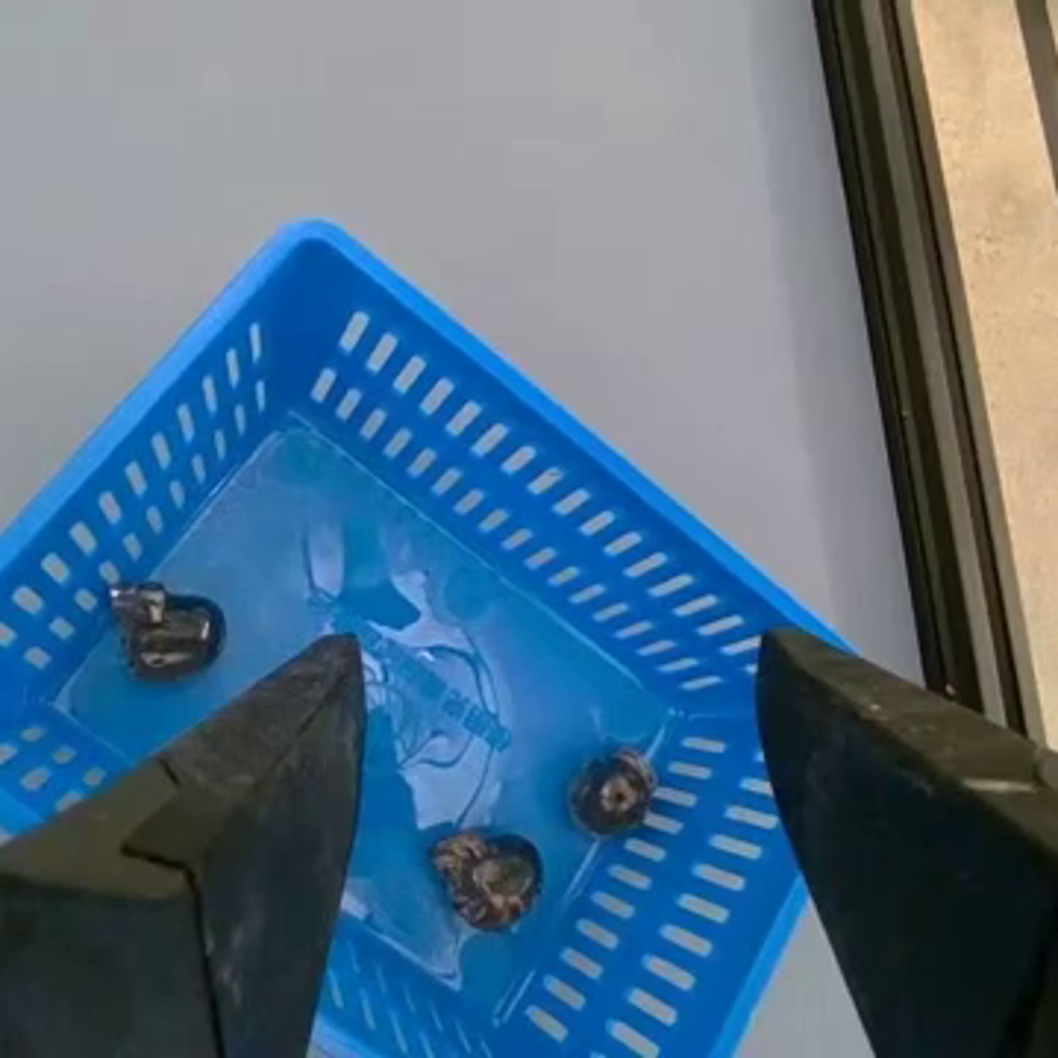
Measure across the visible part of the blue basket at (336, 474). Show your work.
Actual span ≈ 15.1 cm
Edge pixels: (76, 455), (755, 1004)
Apparent span = √((755 − 76)² + (1004 − 455)²) = 873 px
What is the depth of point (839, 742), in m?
0.085
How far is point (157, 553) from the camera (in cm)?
20.3
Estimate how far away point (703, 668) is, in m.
0.219
